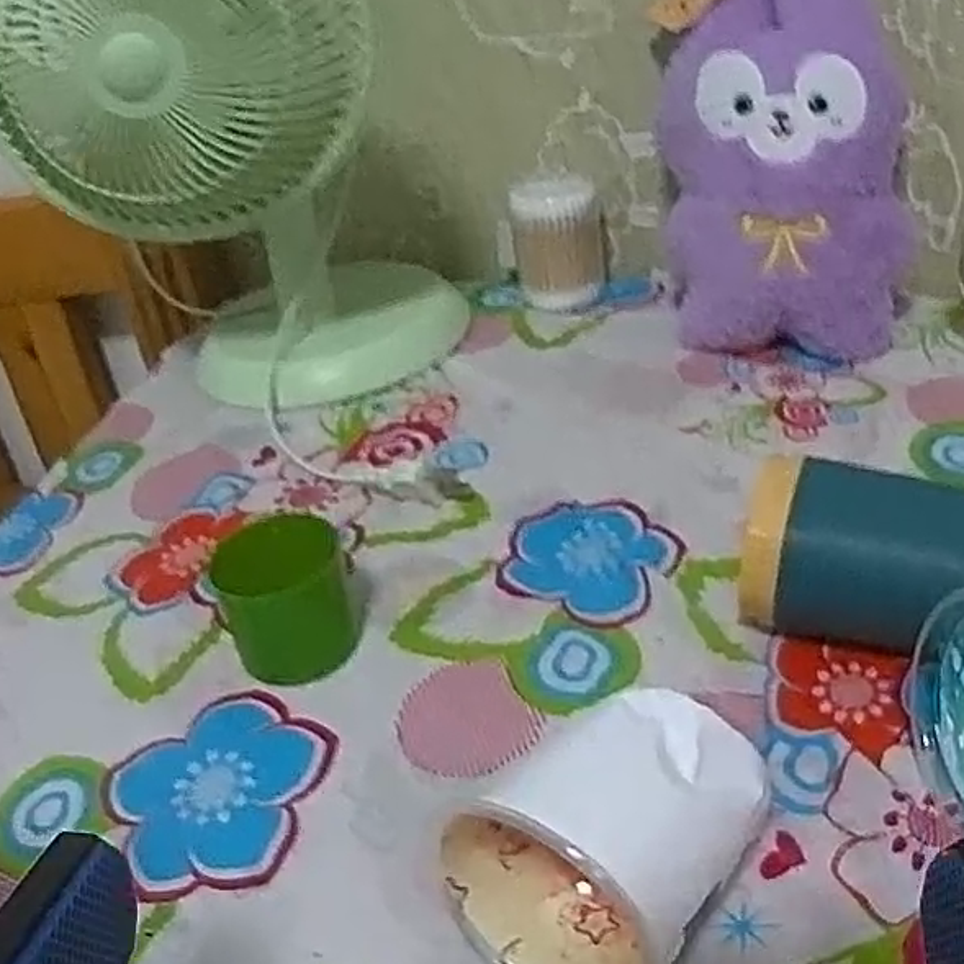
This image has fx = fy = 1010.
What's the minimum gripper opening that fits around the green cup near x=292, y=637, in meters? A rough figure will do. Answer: 0.05 m or so.
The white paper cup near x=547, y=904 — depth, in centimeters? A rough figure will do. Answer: 29 cm from the camera.
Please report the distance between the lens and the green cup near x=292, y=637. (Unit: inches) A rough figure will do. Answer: Looks like 14 in.
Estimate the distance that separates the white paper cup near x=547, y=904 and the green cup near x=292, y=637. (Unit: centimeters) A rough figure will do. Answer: Around 14 cm.
